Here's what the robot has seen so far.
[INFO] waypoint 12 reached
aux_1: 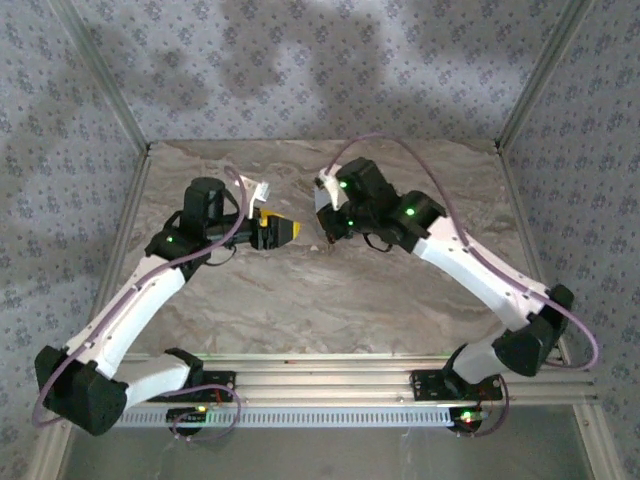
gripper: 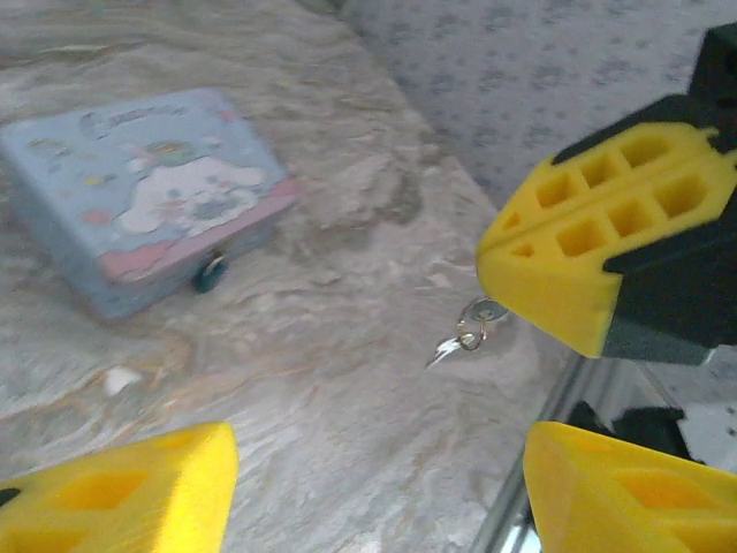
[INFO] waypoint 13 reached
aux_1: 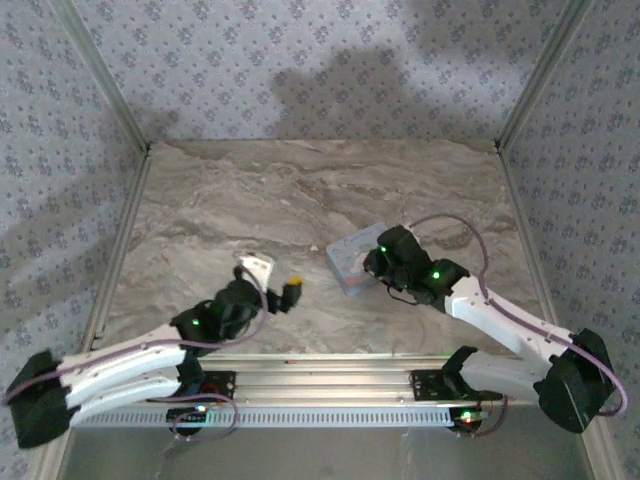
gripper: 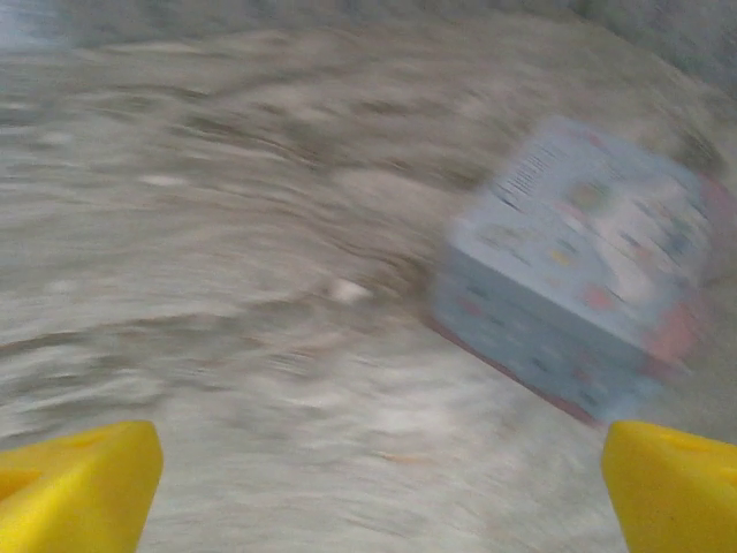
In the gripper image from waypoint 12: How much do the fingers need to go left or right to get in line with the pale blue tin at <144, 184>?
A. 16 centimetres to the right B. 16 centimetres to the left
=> B. 16 centimetres to the left
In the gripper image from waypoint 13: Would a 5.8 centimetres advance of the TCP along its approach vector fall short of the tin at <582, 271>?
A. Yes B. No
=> A. Yes
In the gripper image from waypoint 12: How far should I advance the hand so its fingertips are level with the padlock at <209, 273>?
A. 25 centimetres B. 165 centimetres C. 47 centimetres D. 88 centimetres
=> A. 25 centimetres
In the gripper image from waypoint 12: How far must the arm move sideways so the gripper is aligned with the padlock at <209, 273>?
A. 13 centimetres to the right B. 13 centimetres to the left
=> B. 13 centimetres to the left
